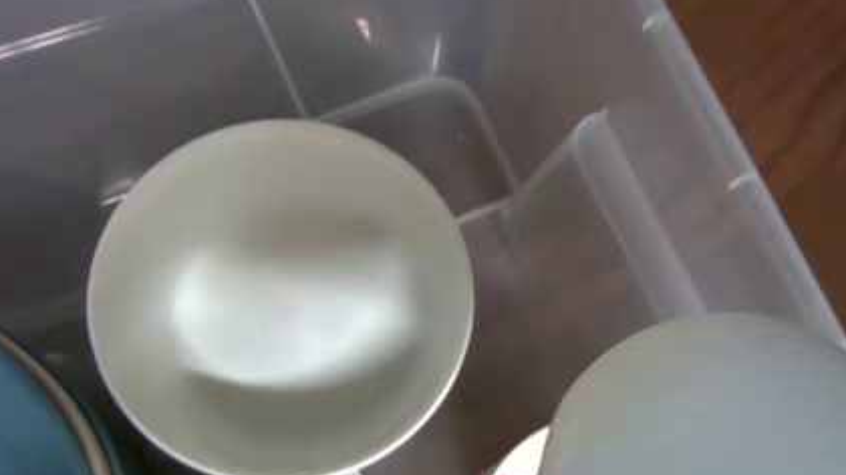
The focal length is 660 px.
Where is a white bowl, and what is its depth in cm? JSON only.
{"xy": [280, 300], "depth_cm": 25.9}
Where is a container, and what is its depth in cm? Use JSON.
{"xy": [65, 103], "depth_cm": 26.1}
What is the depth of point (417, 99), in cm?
30.2
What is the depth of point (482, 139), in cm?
30.6
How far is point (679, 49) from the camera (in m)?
0.179
